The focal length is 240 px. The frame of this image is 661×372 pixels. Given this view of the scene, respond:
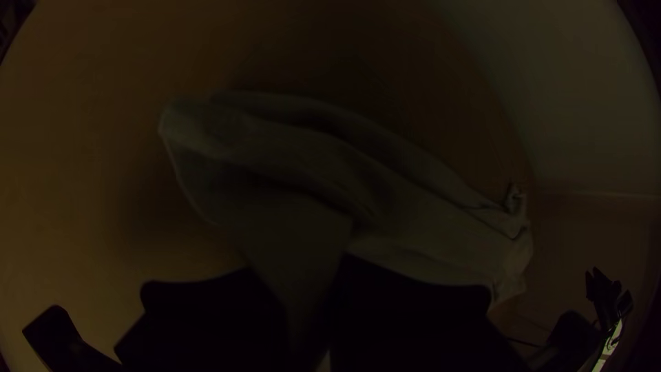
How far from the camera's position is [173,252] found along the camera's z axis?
0.302 feet

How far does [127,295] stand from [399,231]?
162 millimetres

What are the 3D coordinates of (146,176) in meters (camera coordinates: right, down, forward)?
(-0.074, -0.006, 0.085)

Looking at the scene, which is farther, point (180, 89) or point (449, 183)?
point (449, 183)

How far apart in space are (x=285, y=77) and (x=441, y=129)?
5.92 inches

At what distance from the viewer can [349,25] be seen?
136 mm

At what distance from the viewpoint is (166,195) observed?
0.090 meters

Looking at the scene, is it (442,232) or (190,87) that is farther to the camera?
(442,232)

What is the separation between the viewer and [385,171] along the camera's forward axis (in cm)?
13.8

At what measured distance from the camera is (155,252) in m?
0.087

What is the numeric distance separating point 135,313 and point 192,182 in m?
0.075

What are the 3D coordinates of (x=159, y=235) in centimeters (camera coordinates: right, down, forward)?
(-7.0, 2.1, 8.9)

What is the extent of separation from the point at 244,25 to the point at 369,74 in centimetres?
8.7

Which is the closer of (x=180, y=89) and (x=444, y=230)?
(x=180, y=89)

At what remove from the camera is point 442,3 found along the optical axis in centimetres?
20.7

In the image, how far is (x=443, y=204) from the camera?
0.540 feet

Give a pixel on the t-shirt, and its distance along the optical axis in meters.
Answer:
(413,214), 0.151 meters

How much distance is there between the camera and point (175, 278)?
0.092 m
